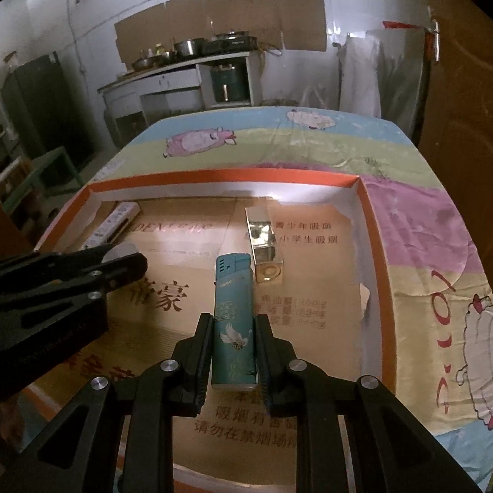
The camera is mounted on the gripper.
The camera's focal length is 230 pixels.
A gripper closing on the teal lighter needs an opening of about 0.020 m.
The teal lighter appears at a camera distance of 0.103 m.
